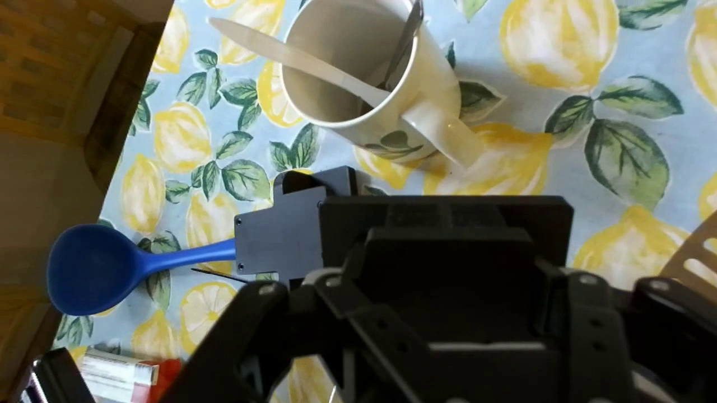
### Could you check which is nearer to the camera, the slate-grey block located at <280, 232> or the blue ladle located at <93, 268>? Tell me briefly.
The slate-grey block is the nearer one.

### Between pixel <442, 337> and pixel <571, 64>, which is further from where the shot was taken? Tell me briefly.
Pixel <571, 64> is farther.

### Please tell me the depth of the black block located at <445, 215> as seen from the camera. (Unit: inches) Tell me briefly.
6.2 inches or so.

### Of pixel <116, 259> and pixel <687, 210>, which lies nearer to the camera? Tell me briefly.
Pixel <687, 210> is closer to the camera.

### What's the straight distance from the slate-grey block located at <280, 232> over to the black block located at <445, 215> (inches)? Tell me briefly.
6.6 inches or so.

### how far is it pixel <442, 337> to the blue ladle located at <93, 268>
(Unit: inches) Tell me briefly.
That's roughly 15.7 inches.

